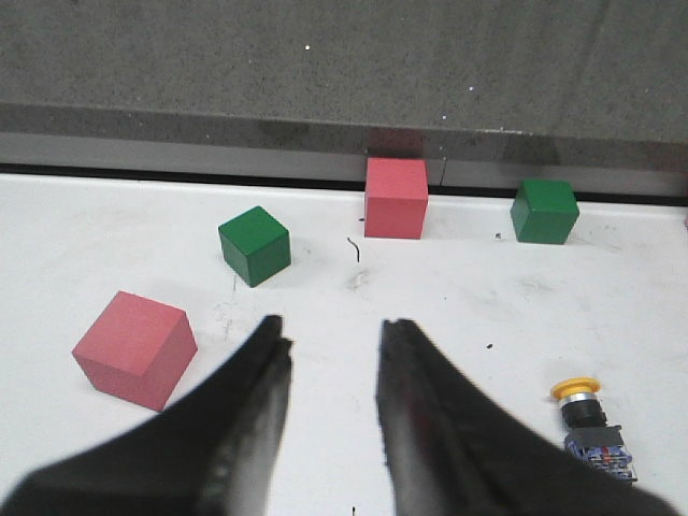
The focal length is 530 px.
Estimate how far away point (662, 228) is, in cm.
57.7
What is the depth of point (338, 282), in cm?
51.1
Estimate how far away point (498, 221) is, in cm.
57.5
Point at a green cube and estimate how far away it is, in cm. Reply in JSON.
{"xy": [254, 241], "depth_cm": 47.8}
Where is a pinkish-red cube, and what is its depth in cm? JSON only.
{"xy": [134, 354], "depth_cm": 38.4}
